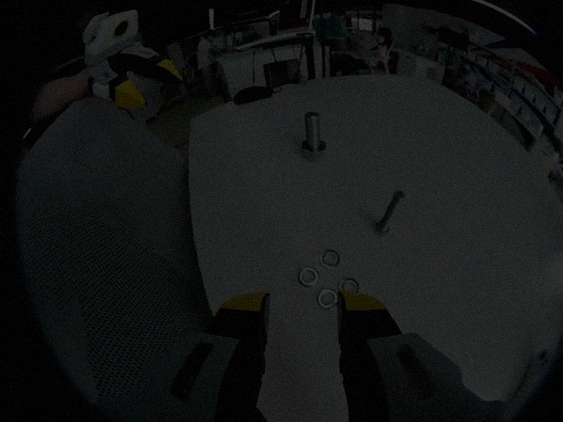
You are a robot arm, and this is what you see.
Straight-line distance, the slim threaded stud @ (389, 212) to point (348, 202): 0.06m.
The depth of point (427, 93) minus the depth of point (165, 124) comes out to -2.14m.
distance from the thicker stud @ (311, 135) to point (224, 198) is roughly 0.14m
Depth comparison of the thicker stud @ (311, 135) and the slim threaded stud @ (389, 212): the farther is the thicker stud.
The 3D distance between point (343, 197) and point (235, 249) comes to 0.13m.
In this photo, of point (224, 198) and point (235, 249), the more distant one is point (224, 198).
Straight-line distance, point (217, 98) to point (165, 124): 1.11m.
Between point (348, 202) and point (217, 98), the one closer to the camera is point (348, 202).
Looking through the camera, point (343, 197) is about 0.21m away.
